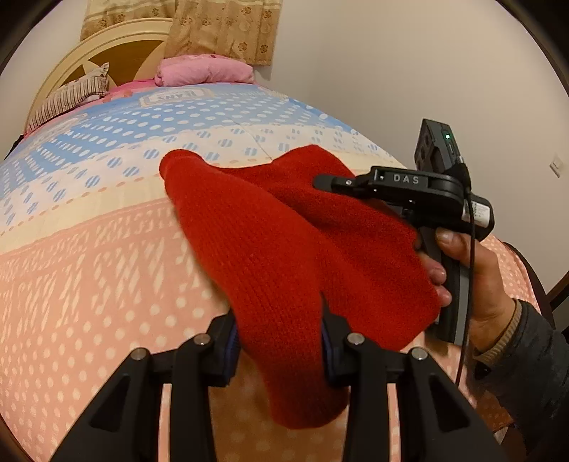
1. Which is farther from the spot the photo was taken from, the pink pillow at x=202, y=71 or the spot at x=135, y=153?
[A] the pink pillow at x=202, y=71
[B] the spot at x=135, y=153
A
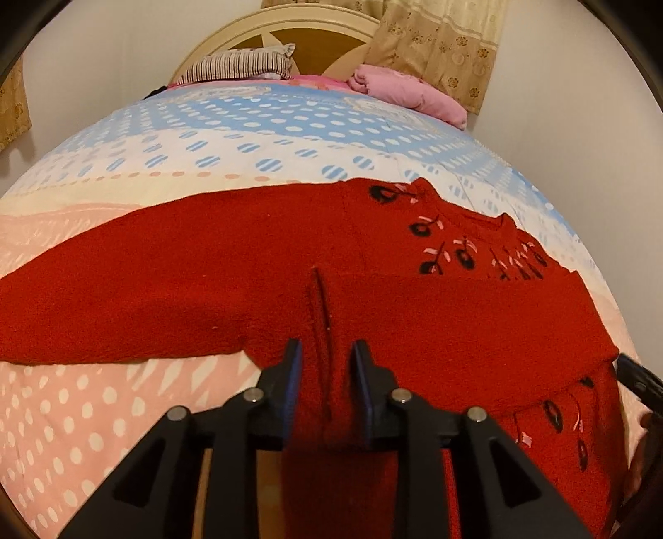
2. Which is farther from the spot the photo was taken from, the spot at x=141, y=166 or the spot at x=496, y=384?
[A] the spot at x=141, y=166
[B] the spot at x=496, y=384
A
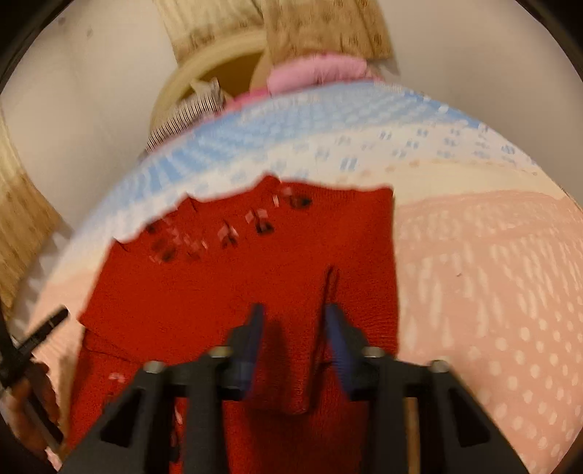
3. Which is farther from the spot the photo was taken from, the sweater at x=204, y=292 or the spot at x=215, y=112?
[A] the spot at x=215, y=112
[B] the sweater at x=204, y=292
A
